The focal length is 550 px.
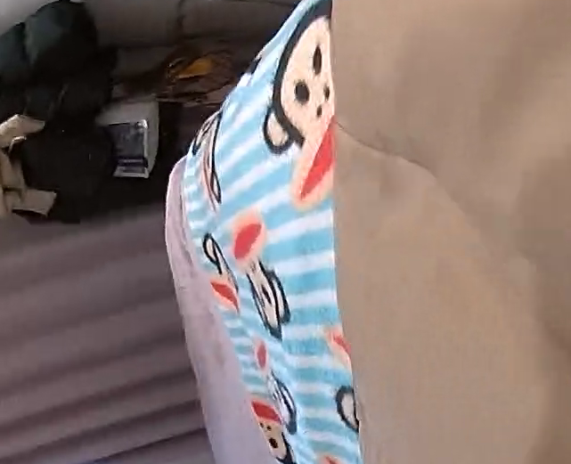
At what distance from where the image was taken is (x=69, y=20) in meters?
1.33

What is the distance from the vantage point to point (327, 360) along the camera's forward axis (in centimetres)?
19.4

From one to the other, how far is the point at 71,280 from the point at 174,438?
24.78 inches

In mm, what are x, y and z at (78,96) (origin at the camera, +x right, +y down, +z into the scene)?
(-574, -395, 1401)

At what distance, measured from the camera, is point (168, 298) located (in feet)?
5.89

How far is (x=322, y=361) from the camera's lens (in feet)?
0.65

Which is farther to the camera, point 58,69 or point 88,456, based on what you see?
point 88,456

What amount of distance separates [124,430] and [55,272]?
1.850ft

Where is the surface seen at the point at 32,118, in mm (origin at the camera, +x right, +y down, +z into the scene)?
(-702, -351, 1378)

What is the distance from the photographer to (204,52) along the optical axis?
63.52 inches

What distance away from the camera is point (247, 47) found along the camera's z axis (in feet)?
5.40

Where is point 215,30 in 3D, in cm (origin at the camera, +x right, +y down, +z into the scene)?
(-24.7, -63.5, 163.0)

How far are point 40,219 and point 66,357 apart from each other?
454 mm

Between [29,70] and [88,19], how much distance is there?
0.25 metres

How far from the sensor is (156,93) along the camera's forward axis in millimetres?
1602

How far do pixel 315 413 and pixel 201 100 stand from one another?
1.55 meters

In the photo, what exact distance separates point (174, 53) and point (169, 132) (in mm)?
247

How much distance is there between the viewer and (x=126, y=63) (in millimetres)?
1649

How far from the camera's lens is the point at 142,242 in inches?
70.21
